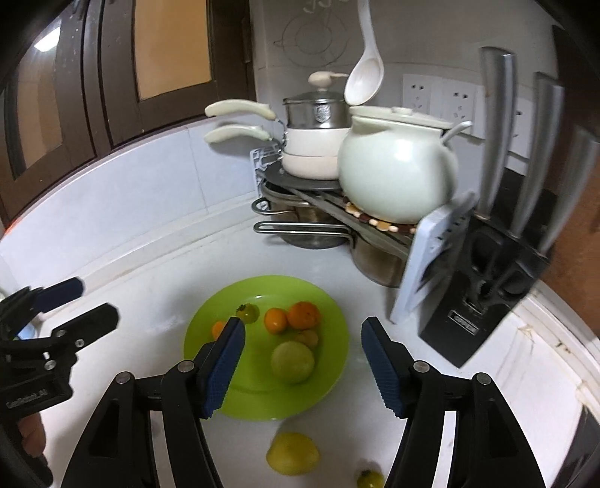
| Distance (the larger green fruit near (293, 361), the white ladle near (366, 75)) (millimetres) | 395 |
| lens-to-black knife block near (484, 297) distance (millimetres) | 180 |
| sensor-to-yellow lemon near (293, 453) distance (millimetres) | 149 |
| the small green tomato near (248, 312) z-depth (millimetres) | 298 |
| nearest to cam (the larger green fruit near (293, 361)|the spot at pixel (112, 213)) | larger green fruit near (293, 361) |
| viewer distance to the lime green plate near (259, 398) (millimetres) | 222 |
| closest to lens, the spot at pixel (279, 80) or the spot at pixel (465, 158) | spot at pixel (465, 158) |
